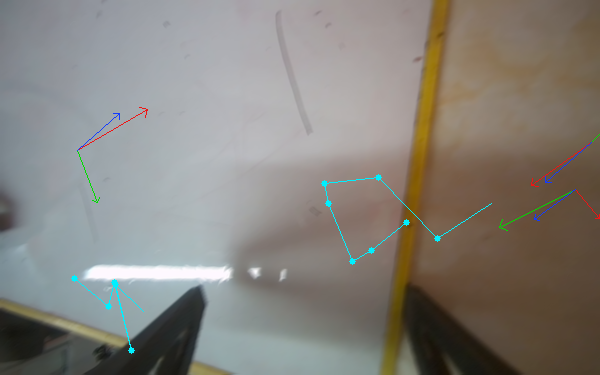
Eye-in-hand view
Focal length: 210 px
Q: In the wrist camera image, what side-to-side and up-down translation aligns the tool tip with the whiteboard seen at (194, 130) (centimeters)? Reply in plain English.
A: 6.0 cm left and 6.0 cm up to line up with the whiteboard seen at (194, 130).
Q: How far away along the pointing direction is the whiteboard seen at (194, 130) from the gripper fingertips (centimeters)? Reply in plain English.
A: About 5.5 cm.
